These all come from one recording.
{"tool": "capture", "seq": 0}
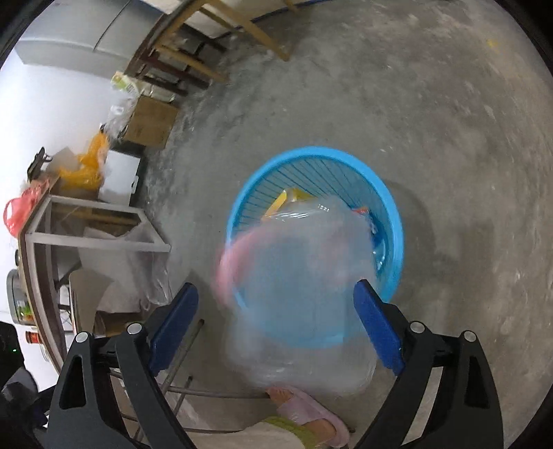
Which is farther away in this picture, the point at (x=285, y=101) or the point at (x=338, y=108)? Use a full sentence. Looking at the point at (x=285, y=101) and the point at (x=338, y=108), the one further back is the point at (x=285, y=101).
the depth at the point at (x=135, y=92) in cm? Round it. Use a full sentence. Measured from the camera, the point at (x=135, y=92) is 93 centimetres away.
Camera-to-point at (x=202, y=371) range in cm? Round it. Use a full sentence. The estimated depth of the point at (x=202, y=371) from the camera is 70 centimetres.
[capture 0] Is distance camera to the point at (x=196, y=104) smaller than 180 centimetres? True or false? True
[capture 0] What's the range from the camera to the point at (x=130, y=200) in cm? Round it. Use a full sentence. The point at (x=130, y=200) sits 129 centimetres from the camera.
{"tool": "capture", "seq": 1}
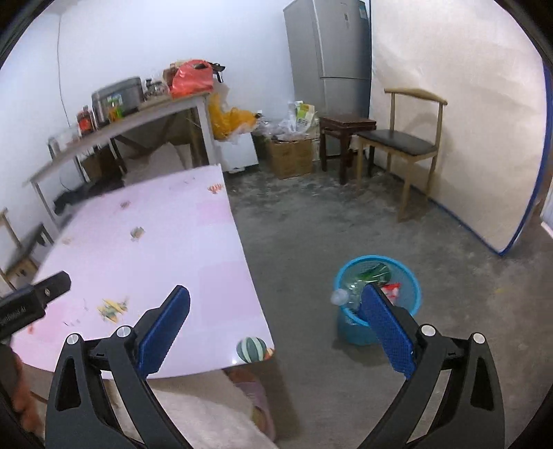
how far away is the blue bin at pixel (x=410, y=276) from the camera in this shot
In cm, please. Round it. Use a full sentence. The z-distance from the camera to the blue bin at pixel (x=410, y=276) is 51 centimetres.
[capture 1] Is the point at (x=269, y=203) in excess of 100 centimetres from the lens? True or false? True
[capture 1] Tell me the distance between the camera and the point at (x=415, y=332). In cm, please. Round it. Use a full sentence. As far as I can tell, the point at (x=415, y=332) is 6 centimetres from the camera.
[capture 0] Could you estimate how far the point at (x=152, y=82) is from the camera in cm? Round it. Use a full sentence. Measured from the camera, the point at (x=152, y=82) is 84 centimetres away.
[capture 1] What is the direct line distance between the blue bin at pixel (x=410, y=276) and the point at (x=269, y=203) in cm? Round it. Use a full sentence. The distance from the blue bin at pixel (x=410, y=276) to the point at (x=269, y=203) is 96 centimetres.
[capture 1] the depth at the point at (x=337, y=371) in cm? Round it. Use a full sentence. The camera's distance to the point at (x=337, y=371) comes out to 52 centimetres.
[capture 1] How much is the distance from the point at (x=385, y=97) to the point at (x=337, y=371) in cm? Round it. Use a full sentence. A straight line from the point at (x=385, y=97) to the point at (x=337, y=371) would be 175 centimetres long.
